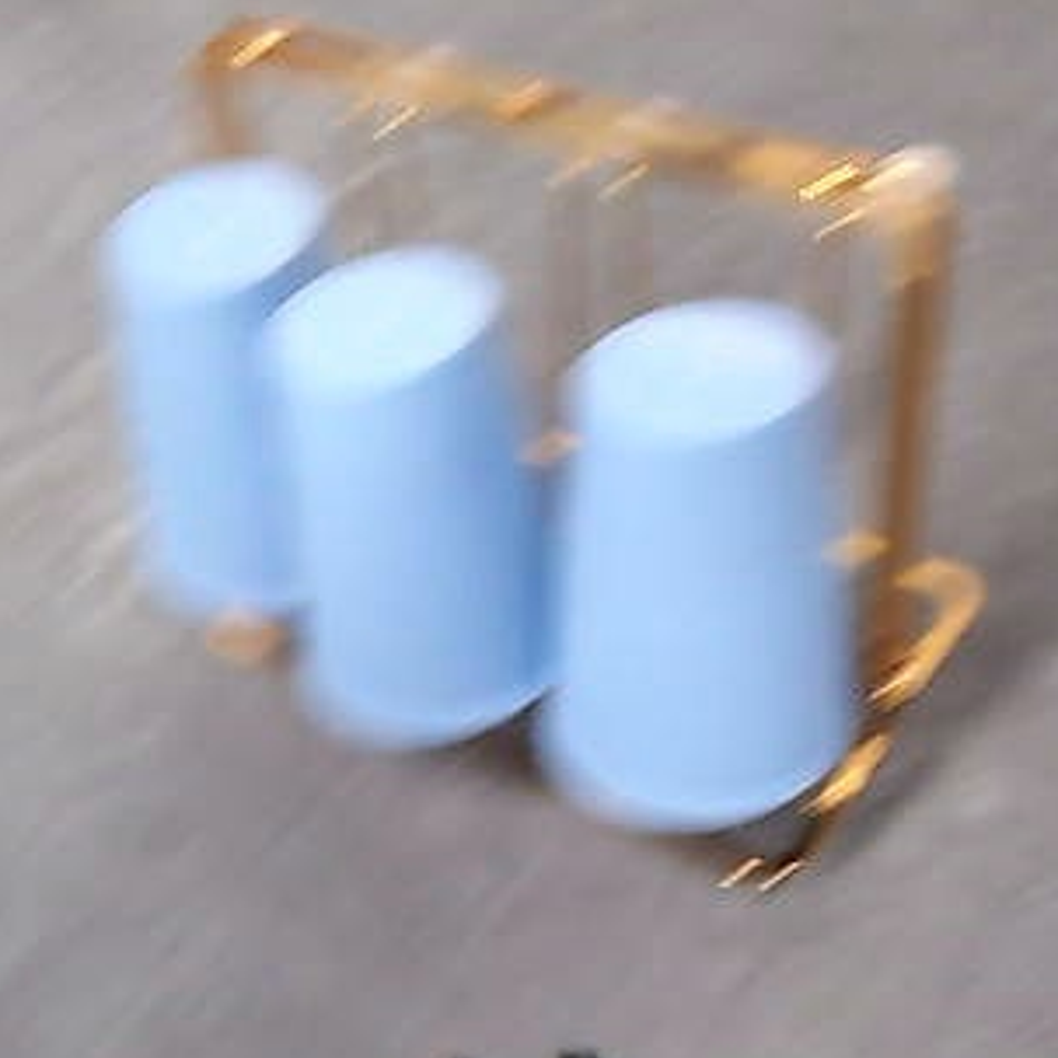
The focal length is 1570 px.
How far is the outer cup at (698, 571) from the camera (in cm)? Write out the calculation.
Actual span ≈ 12.7 cm
Edge pixels: (698, 305), (698, 829)
Span in pixels = 829 - 305 = 524 px
Distance from the camera = focal length * actual span / span in pixels = 1570 * 12.7 / 524 = 38.1 cm
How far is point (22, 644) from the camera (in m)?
0.557
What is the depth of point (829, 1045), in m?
0.407
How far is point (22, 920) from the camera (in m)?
0.476
